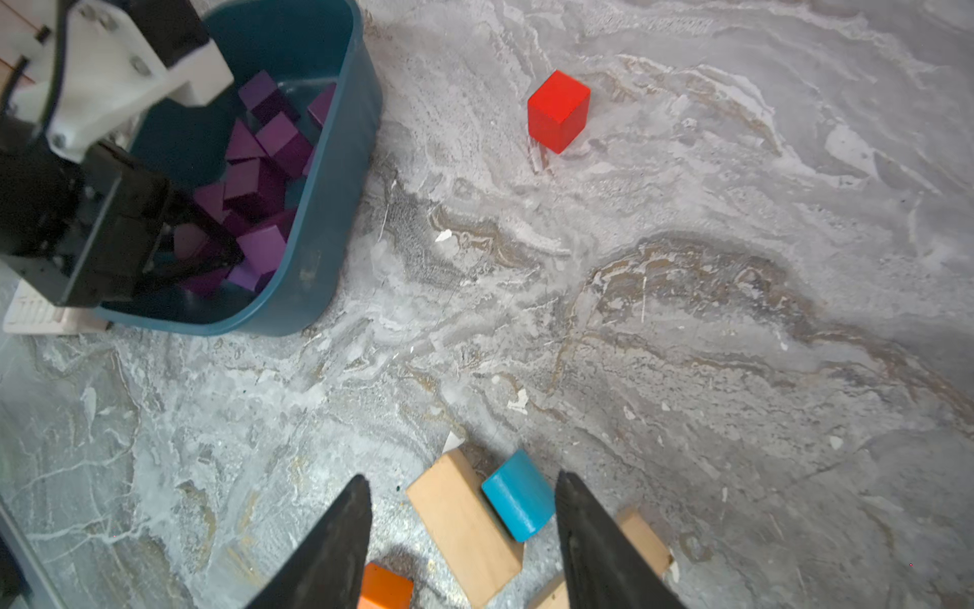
Q1. Robot, how far forward along the tool axis is the blue block from your fingertips (cm)?
A1. Approx. 4.7 centimeters.

Q2. Measured only along the gripper's pointing direction, how far away from the fingertips is the storage bin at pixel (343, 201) (cm)?
A2. Approx. 18.3 centimeters.

Q3. For the TCP to reach the tan blocks, what translation is needed in the TCP frame (cm)?
A3. 0.3 centimeters left, 8.3 centimeters down and 4.0 centimeters forward.

